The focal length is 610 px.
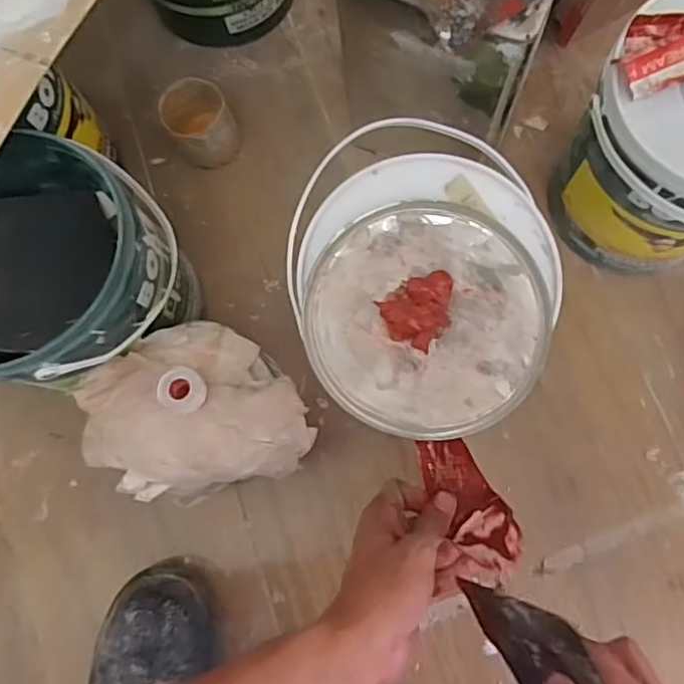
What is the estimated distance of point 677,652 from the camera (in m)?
0.54

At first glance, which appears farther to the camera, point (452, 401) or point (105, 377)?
point (105, 377)

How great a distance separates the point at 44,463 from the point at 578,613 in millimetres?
500

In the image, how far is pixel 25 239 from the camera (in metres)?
0.46

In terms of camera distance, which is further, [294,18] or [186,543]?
[294,18]

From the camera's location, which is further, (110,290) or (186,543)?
(186,543)

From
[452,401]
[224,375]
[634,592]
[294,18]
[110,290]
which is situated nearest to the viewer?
[452,401]

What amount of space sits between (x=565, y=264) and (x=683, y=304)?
0.12 metres

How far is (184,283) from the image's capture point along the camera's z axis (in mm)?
542

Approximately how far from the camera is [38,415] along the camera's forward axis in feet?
1.98

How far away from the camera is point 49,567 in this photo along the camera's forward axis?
58.3 centimetres

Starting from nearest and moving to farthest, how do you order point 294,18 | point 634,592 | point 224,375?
point 224,375 < point 634,592 < point 294,18

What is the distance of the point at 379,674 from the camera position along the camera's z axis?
1.224 ft

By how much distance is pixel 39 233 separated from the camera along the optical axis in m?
0.47

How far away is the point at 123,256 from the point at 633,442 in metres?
0.47

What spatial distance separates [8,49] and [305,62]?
1.048ft

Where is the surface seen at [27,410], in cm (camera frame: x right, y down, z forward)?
(-29.4, 6.2, 60.5)

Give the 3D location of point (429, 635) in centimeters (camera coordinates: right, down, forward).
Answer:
(7.8, 25.6, 55.6)

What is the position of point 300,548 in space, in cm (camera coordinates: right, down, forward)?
(-3.5, 18.4, 57.1)

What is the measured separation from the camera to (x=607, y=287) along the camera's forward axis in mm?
587

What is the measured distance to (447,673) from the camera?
21.56 inches

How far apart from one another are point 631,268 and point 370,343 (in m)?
0.33

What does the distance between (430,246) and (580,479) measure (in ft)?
1.00
